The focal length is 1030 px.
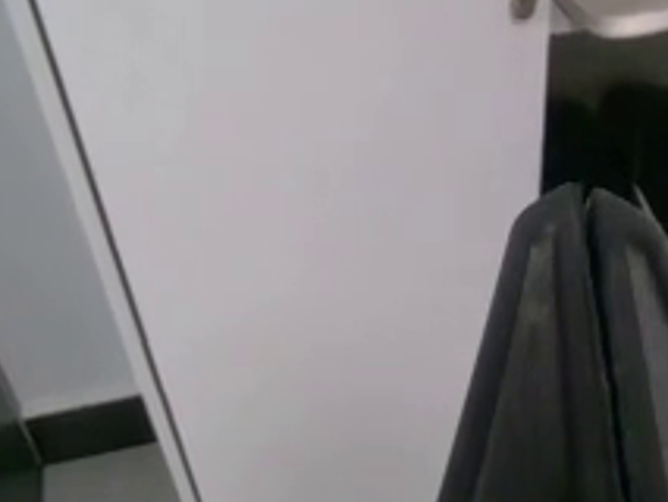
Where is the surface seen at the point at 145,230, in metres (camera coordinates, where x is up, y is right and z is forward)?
(0.010, -0.092, 0.545)

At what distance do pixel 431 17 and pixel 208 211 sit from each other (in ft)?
0.499

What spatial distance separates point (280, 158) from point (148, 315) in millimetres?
124

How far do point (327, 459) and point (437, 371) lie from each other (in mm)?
105

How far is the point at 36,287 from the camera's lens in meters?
0.902

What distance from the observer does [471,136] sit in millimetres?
536

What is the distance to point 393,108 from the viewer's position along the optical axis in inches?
20.37

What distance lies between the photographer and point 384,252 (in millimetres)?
578

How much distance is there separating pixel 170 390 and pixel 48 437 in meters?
0.424

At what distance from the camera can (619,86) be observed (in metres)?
0.813

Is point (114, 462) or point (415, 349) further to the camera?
point (114, 462)

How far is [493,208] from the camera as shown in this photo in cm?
56.8

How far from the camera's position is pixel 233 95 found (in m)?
0.501

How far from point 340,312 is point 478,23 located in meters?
0.195

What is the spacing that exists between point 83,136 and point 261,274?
124 millimetres

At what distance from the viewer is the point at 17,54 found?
0.756m

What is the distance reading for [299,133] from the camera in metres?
0.519

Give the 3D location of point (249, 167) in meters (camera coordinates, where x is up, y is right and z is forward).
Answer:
(0.041, -0.040, 0.529)

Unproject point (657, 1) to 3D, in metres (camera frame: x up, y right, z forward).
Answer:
(0.142, 0.184, 0.564)

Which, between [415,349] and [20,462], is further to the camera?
[20,462]
